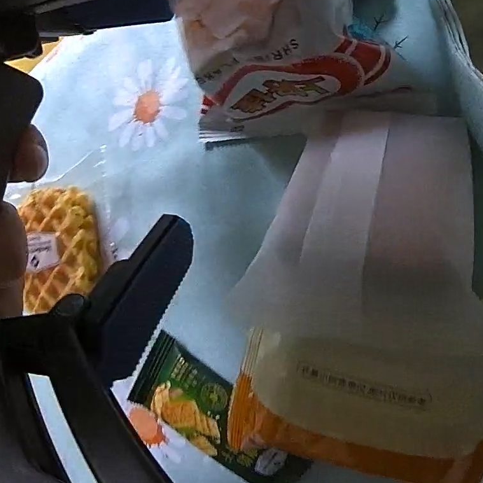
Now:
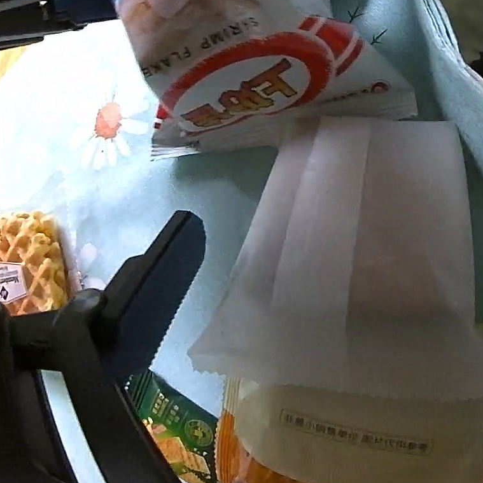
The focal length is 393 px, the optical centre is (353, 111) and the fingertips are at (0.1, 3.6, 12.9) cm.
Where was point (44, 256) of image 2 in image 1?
[78, 227]
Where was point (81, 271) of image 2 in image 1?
[114, 242]
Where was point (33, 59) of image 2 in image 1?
[74, 47]
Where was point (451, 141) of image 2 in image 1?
[460, 134]
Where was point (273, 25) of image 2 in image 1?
[310, 26]
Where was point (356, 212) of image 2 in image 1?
[374, 191]
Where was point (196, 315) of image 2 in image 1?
[223, 284]
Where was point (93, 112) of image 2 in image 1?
[134, 98]
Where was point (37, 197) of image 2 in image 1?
[74, 173]
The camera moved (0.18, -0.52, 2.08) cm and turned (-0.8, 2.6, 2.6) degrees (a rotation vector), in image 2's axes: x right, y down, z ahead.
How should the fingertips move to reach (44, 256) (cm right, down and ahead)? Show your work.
Match in image 1: (78, 227)
Lens distortion: too large to triangulate
Estimated depth ≈ 14.4 cm
Right of the camera ≈ -15.9 cm
Down from the camera ≈ 7.4 cm
Offset = (right, down, depth) − fingertips = (-15.9, 7.4, 14.4) − (0.1, 3.6, 12.9) = (-16.0, 3.8, 1.5) cm
If I closed now, would that point be between the fingertips? no
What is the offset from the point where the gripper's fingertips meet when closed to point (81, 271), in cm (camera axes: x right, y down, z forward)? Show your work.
Match in image 1: (114, 242)
Lens distortion: too large to triangulate
Estimated depth ≈ 15.5 cm
Right of the camera ≈ -14.2 cm
Down from the camera ≈ 8.3 cm
Offset = (right, down, depth) − fingertips = (-14.2, 8.3, 15.5) − (0.1, 3.6, 12.9) = (-14.3, 4.7, 2.6) cm
If I closed now, would that point be between the fingertips? no
